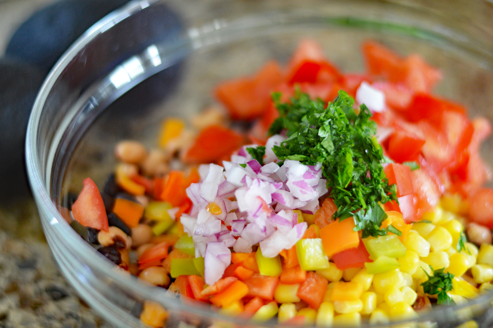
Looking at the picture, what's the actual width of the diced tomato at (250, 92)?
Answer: 1.7 cm
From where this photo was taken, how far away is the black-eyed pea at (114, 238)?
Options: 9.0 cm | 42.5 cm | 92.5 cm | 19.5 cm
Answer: 19.5 cm
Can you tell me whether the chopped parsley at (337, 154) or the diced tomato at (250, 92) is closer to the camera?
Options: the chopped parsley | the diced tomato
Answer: the chopped parsley
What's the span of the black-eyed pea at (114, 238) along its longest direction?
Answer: 1.1 cm
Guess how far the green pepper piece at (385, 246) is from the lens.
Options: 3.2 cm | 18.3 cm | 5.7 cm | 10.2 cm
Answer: 18.3 cm
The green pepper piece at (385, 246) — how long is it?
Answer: 1.2 cm
